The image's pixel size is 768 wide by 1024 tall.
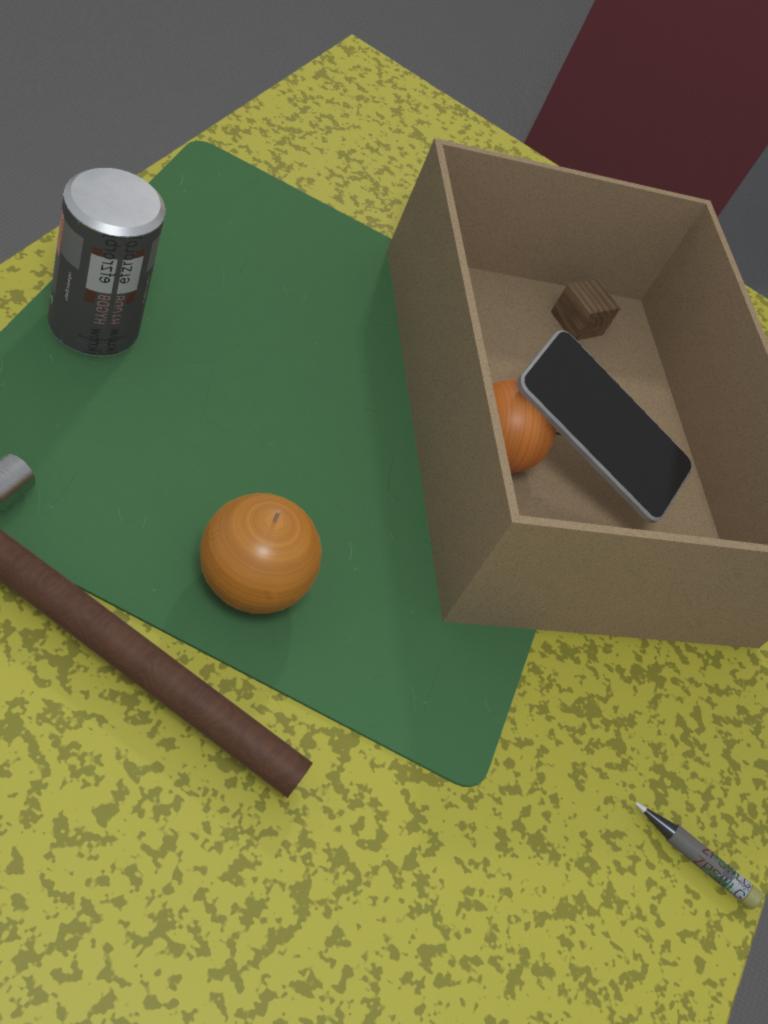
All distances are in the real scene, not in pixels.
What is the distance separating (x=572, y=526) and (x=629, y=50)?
181.2cm

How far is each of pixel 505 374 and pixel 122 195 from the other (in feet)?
1.159

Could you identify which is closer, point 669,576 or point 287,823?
point 287,823

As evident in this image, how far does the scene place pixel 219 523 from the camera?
69.9cm

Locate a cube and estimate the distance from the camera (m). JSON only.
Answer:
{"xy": [585, 309], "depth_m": 0.982}

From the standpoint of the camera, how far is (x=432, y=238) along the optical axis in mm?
891

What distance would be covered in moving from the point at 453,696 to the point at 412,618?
0.062 meters

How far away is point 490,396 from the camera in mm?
753

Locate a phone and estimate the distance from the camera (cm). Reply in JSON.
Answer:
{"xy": [605, 425], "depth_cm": 84.9}

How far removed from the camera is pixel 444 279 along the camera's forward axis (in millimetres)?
854

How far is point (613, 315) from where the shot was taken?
100.2 centimetres

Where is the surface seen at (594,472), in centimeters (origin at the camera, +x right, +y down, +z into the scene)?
(17.0, -3.2, 91.6)

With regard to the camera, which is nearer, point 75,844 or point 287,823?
point 75,844

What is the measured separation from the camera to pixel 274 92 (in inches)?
43.06

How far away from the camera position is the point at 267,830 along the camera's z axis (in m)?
0.657

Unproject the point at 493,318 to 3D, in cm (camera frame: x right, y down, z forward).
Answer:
(9.6, -16.9, 99.0)

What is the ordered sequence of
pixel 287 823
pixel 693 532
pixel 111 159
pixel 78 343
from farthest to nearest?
pixel 111 159
pixel 693 532
pixel 78 343
pixel 287 823

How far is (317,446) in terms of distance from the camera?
840mm

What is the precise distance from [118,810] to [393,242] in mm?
556
